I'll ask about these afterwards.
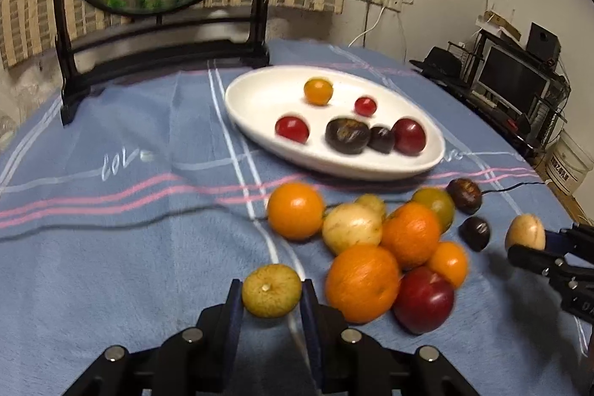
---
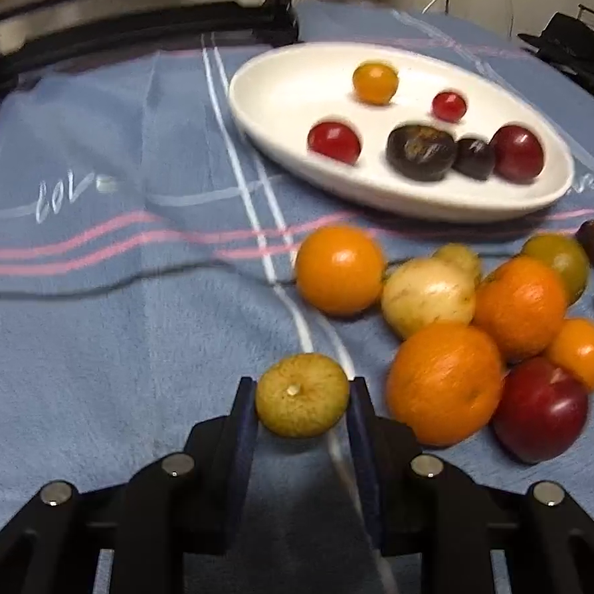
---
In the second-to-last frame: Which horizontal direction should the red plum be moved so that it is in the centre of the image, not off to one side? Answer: Left
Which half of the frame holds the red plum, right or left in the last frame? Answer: Right
